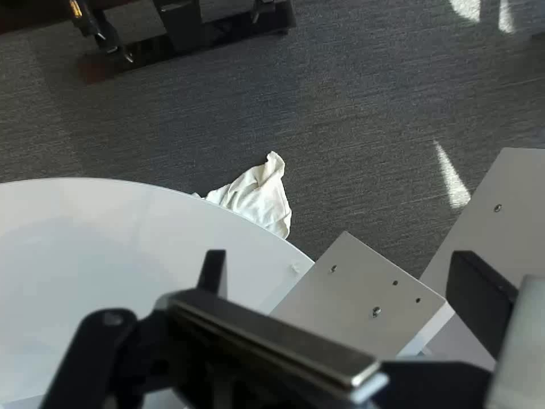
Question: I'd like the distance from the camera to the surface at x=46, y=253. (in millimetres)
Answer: roughly 540 millimetres

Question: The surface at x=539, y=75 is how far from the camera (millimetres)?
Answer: roughly 1399 millimetres

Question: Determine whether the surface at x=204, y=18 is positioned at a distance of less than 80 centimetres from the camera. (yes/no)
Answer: no

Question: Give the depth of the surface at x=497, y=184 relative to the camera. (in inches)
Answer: roughly 20.0 inches

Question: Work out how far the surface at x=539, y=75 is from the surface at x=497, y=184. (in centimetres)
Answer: roughly 115.2 centimetres

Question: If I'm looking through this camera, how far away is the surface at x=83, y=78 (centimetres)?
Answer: roughly 121.8 centimetres

